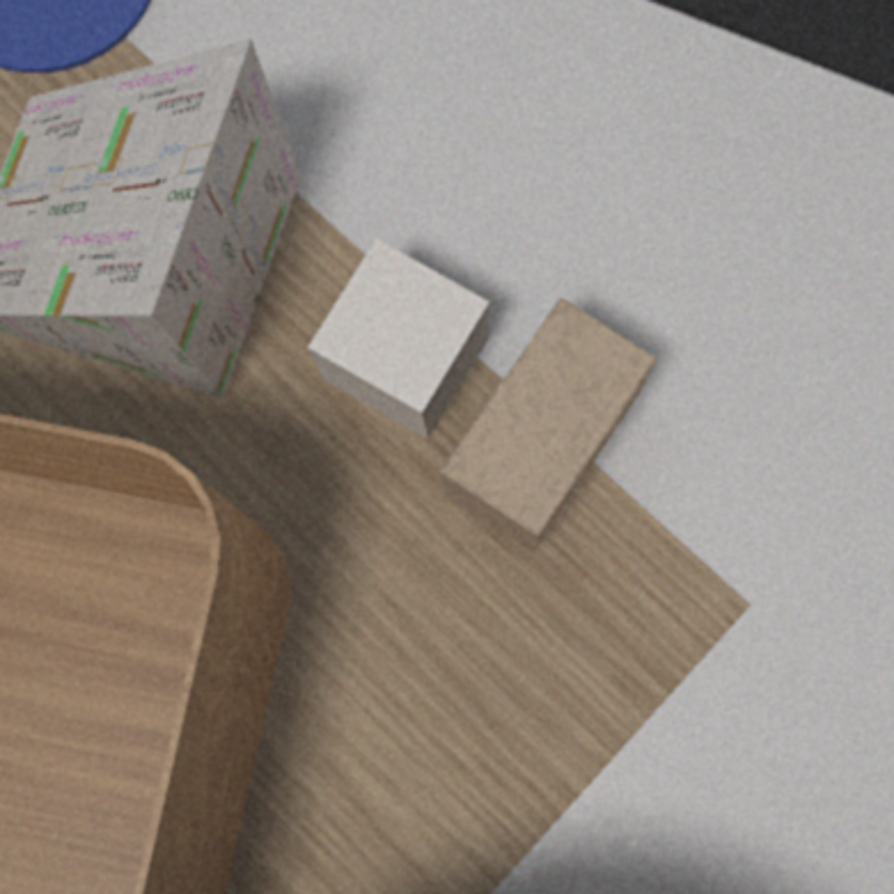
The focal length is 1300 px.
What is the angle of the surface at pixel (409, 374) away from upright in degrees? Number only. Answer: 90
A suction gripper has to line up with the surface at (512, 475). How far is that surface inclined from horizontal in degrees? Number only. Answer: 0
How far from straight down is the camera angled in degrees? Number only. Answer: 12
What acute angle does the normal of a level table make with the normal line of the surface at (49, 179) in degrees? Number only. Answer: 43
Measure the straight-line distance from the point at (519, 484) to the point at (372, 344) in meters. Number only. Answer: 0.067
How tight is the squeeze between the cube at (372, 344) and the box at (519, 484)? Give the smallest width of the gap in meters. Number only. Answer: 0.016
